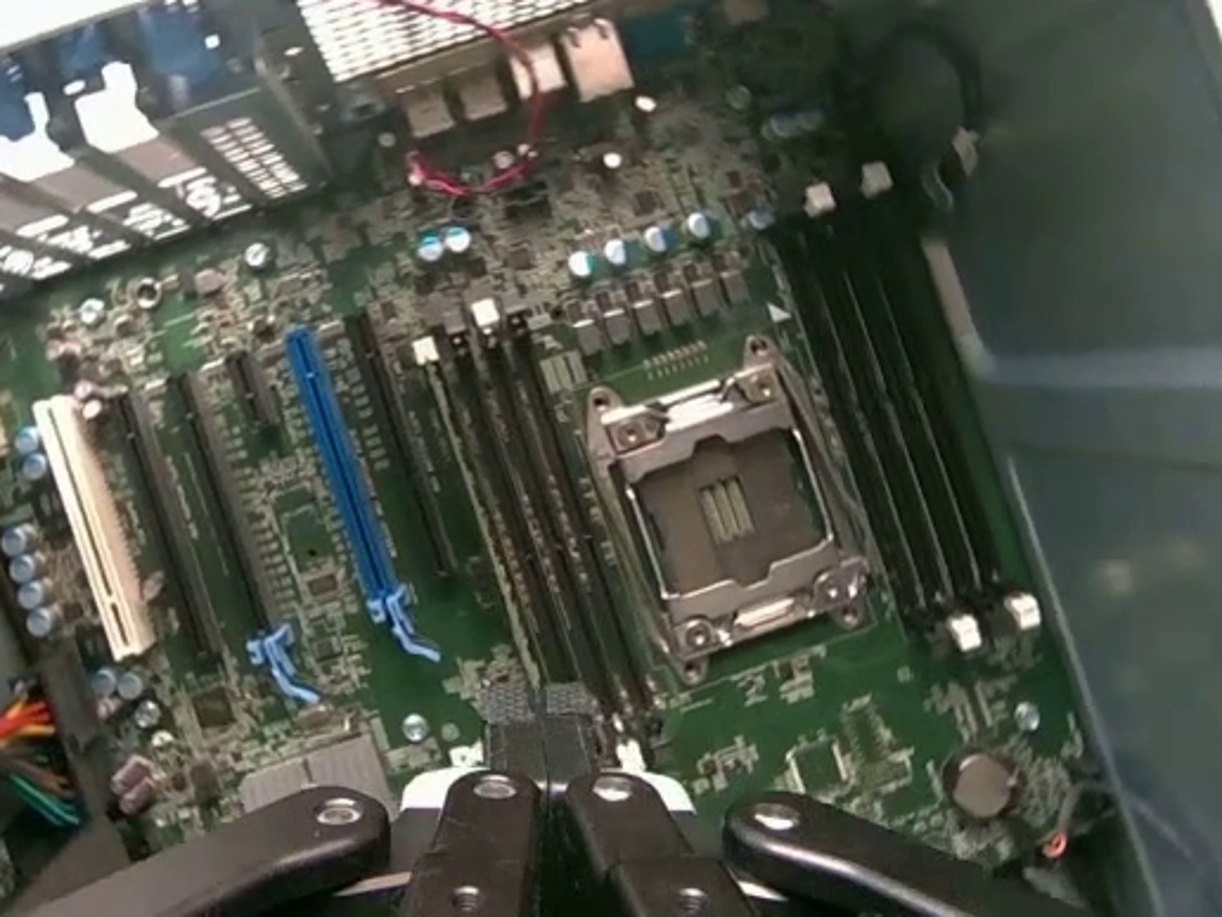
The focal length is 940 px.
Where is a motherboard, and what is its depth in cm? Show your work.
Location: (387, 460)
Edges: (97, 697), (963, 388)
Apparent size = √((963 - 97)² + (697 - 388)²) = 919 px
Physical size ≈ 30.7 cm
Distance = focal length · physical size / apparent size = 940 · 30.7 / 919 = 31.4 cm
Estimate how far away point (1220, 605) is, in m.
0.233
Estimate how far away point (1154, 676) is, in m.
0.271
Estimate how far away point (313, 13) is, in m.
0.226
